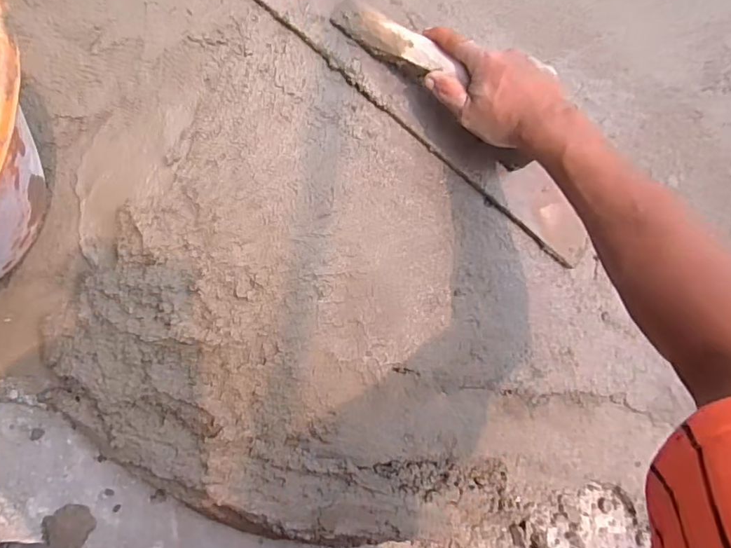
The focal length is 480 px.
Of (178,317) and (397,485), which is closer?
(178,317)

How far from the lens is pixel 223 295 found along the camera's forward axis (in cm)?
42.5

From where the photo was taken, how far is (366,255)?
48.1cm

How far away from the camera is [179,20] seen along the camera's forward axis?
17.68 inches

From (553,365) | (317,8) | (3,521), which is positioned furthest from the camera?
(553,365)

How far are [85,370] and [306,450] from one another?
0.209m

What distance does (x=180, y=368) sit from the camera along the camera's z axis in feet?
1.333

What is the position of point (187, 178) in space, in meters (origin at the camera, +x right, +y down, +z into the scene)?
(-0.169, -0.090, 0.426)

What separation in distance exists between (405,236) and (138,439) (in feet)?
1.027

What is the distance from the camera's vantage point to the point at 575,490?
54.2 cm

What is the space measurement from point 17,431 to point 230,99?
14.46 inches

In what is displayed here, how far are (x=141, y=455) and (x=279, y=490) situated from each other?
123 mm

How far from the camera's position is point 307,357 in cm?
45.0

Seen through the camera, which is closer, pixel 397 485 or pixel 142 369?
pixel 142 369

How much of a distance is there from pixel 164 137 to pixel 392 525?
0.420 meters

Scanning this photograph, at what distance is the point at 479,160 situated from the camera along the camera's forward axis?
489mm

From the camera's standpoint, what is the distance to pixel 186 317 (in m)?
0.405

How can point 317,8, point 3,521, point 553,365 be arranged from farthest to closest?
point 553,365 → point 317,8 → point 3,521

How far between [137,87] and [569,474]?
0.589 meters

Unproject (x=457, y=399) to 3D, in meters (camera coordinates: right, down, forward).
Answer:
(0.087, 0.124, 0.501)

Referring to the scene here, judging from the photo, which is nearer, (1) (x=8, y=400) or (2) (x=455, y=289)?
(1) (x=8, y=400)

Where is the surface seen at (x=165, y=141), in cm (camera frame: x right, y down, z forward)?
(-19.7, -13.1, 43.9)

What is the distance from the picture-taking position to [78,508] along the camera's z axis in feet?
1.309
